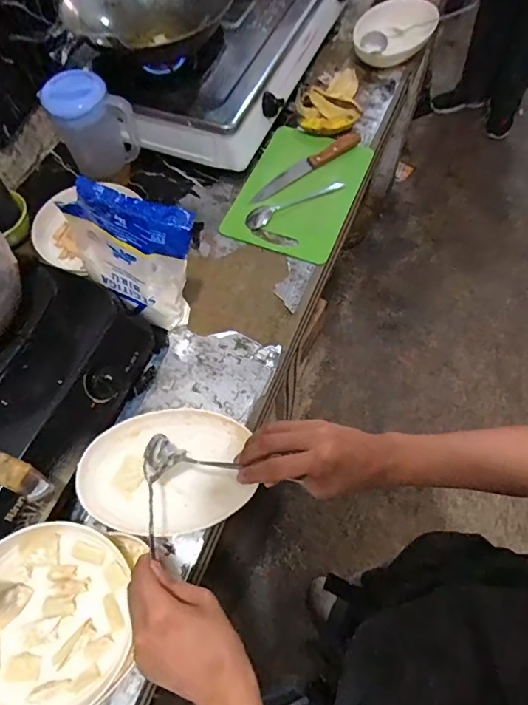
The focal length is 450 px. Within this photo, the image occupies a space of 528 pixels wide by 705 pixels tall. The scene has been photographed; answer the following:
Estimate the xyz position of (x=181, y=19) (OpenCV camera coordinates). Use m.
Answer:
(-0.151, -0.607, 0.814)

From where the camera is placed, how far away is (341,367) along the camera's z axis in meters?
1.56

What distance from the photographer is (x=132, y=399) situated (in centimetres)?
66.6

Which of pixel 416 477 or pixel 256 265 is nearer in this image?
pixel 416 477

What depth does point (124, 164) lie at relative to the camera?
2.684 feet

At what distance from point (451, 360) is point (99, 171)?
4.216ft

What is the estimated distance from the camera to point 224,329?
0.72 meters

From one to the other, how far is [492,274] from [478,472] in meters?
1.56

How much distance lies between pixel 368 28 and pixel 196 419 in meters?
0.94

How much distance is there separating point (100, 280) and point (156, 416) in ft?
0.70

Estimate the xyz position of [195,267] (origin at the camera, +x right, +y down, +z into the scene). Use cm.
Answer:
(-11.7, -14.5, 76.2)

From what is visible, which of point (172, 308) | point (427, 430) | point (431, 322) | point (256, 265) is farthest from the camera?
point (431, 322)

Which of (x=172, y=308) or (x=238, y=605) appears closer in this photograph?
(x=172, y=308)

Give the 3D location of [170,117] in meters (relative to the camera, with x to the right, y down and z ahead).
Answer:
(-0.159, -0.398, 0.755)

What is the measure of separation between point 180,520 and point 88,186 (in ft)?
1.41

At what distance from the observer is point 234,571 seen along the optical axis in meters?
1.27

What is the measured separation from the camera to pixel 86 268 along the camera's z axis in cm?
65.0

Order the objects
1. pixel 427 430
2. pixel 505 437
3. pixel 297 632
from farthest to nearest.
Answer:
pixel 427 430 → pixel 297 632 → pixel 505 437

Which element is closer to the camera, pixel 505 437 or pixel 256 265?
pixel 505 437

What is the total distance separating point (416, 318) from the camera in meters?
1.66

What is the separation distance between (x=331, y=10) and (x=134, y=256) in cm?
87.1

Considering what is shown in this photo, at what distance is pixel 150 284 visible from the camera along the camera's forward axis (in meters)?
0.62

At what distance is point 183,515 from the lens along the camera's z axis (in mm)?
588
